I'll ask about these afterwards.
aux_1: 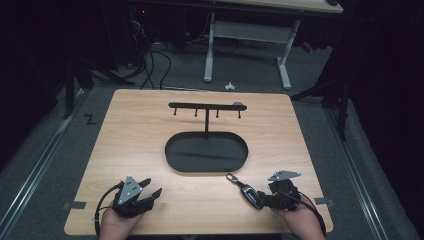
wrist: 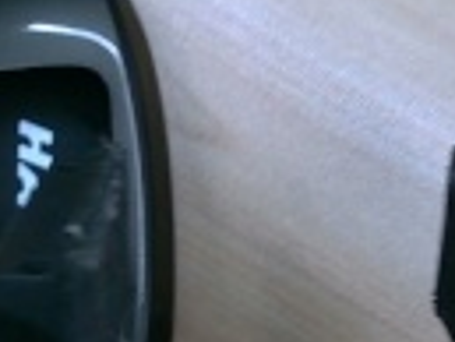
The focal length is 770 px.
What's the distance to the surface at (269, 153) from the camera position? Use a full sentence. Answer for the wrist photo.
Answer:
Seen from the camera, the surface at (269, 153) lies at a depth of 14.0 cm.
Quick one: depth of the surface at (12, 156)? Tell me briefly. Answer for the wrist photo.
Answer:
The scene depth at the surface at (12, 156) is 12.3 cm.
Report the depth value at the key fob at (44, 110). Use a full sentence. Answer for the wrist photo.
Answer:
Relative to the camera, the key fob at (44, 110) sits at a depth of 12.4 cm.
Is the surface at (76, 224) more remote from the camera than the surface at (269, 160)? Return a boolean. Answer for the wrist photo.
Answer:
false
